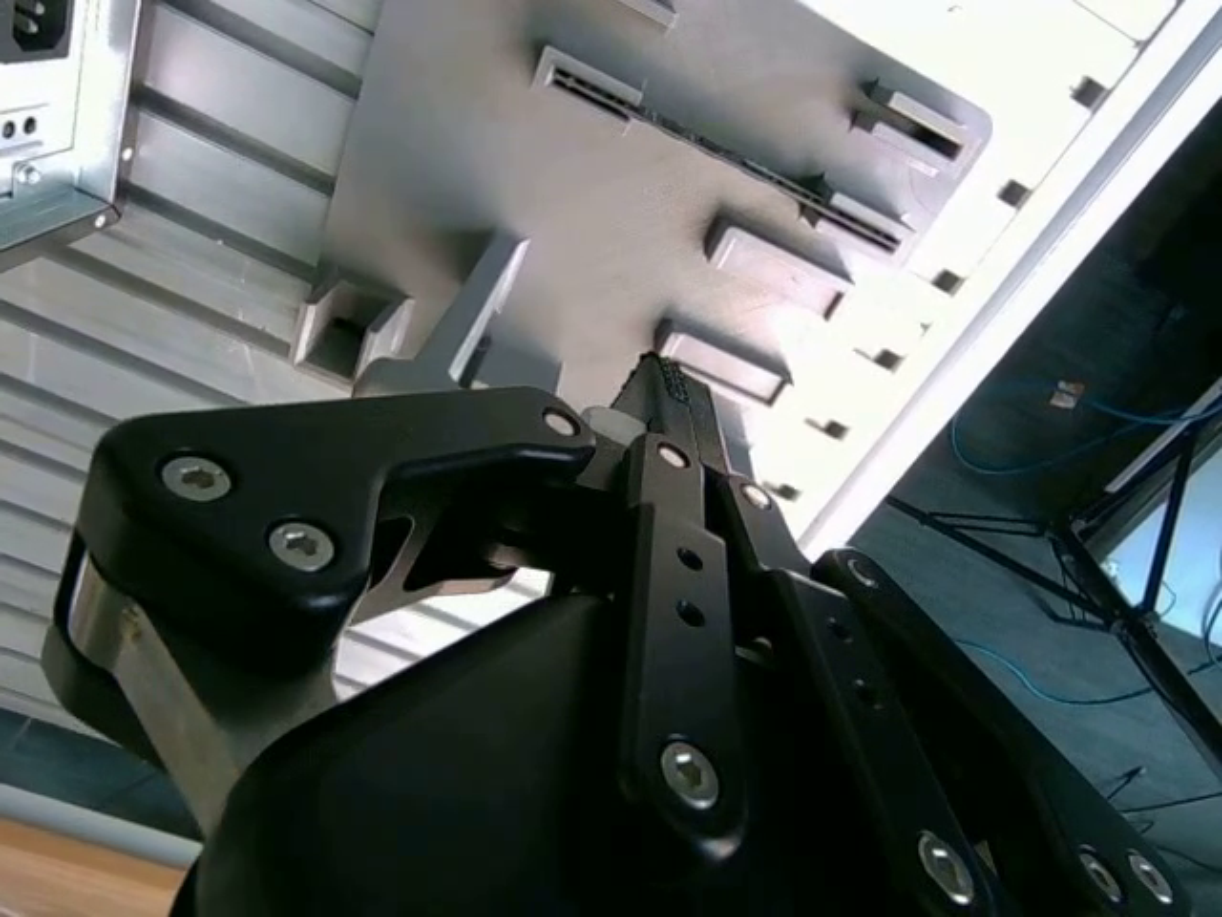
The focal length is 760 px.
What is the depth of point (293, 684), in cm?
7.5
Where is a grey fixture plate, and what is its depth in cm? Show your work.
Location: (464, 151)
Edge pixels: (333, 202), (944, 202)
Size in pixels = 944 - 333 = 611 px
Actual size ≈ 23.8 cm
Depth = focal length * actual size / size in pixels = 760 * 23.8 / 611 = 29.6 cm
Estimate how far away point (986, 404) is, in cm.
127.0
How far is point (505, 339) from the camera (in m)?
0.325
